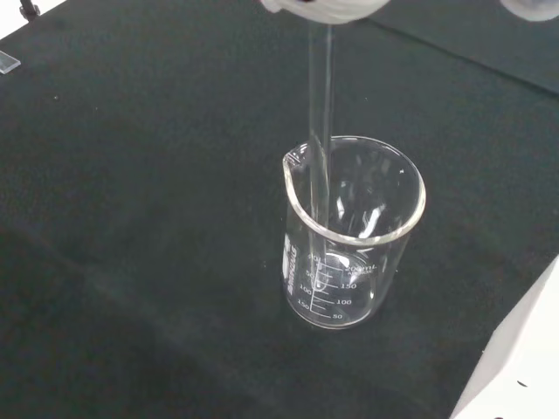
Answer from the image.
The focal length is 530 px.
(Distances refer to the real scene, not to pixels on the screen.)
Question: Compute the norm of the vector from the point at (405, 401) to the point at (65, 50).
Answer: 39.3 centimeters

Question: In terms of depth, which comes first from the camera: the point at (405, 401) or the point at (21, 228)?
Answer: the point at (405, 401)

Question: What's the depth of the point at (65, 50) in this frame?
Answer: 46.7 centimeters

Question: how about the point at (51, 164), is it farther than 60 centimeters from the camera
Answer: no

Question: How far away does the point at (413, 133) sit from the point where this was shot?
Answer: 42.2 centimeters

